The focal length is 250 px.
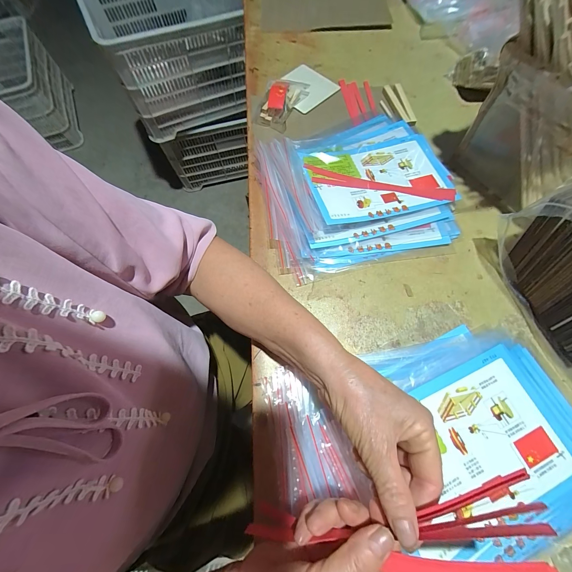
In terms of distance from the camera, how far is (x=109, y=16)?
900mm

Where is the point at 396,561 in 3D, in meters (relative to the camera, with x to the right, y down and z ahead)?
(0.076, 0.190, 0.173)

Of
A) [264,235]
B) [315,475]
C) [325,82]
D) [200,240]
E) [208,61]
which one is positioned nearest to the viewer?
[315,475]

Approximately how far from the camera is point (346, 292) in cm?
33.9

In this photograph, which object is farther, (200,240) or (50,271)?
(200,240)

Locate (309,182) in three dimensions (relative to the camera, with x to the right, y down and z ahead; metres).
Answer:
(0.035, -0.152, 0.368)

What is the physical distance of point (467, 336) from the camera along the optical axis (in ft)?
1.019

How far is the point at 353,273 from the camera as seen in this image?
34.7 cm

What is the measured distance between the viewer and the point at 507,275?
0.339 meters

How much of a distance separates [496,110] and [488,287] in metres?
0.281

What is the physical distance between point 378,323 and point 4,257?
1.135 ft

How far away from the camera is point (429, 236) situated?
1.191 feet

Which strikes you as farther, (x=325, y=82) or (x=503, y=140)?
(x=325, y=82)

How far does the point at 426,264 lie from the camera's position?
353mm

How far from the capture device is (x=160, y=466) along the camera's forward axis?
0.871 feet

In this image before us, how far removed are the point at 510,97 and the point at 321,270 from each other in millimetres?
305

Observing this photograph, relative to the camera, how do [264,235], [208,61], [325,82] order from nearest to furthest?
[264,235] < [325,82] < [208,61]

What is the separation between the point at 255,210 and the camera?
0.383m

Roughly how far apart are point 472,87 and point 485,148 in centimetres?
15.7

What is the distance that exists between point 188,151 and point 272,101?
859mm

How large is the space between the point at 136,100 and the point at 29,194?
954mm

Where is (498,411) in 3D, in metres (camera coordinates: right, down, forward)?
(0.235, 0.139, 0.277)

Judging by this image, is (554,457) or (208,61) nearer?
(554,457)
